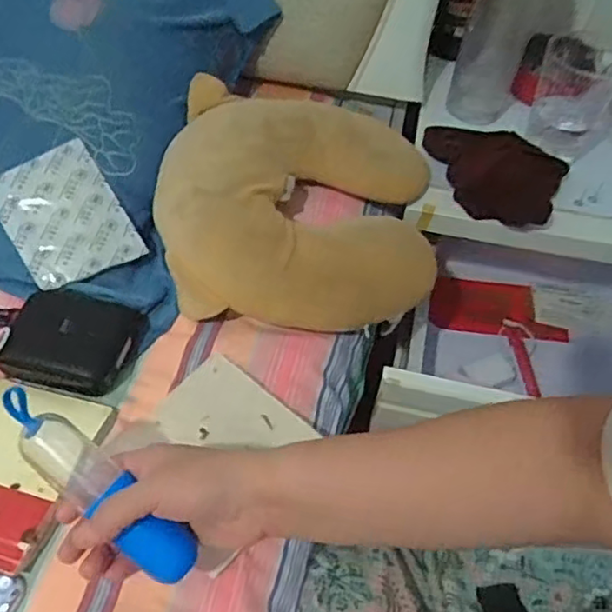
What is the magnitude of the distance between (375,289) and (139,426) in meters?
0.236

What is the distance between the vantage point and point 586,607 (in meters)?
0.484

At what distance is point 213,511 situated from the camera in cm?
37.8

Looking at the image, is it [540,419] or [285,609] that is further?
[285,609]

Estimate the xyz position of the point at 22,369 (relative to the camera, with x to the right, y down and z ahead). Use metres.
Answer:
(-0.235, 0.052, 0.526)

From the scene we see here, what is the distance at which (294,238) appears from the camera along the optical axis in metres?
0.570

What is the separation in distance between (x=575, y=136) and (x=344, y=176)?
26.8cm

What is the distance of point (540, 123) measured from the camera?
0.722m

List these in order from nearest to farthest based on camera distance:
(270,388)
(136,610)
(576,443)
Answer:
(576,443)
(136,610)
(270,388)

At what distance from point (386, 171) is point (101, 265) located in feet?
1.018

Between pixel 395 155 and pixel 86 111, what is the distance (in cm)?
31.9

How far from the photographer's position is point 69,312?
56.2 cm

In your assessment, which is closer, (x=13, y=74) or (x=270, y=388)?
(x=270, y=388)

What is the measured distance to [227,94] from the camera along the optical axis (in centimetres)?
70.1

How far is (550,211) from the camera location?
66.7cm

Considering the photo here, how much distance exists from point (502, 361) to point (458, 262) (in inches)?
6.45

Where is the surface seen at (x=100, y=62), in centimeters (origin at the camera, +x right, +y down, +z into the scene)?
(-20.8, -24.6, 64.0)

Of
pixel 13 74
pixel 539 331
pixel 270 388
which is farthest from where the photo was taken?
pixel 539 331

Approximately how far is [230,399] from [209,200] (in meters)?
0.178

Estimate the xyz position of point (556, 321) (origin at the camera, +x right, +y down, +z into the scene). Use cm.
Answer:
(32.8, 2.0, 82.9)

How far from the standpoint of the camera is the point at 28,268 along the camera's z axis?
57.7 cm

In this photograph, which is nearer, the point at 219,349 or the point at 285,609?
the point at 285,609

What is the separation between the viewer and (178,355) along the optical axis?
1.856ft
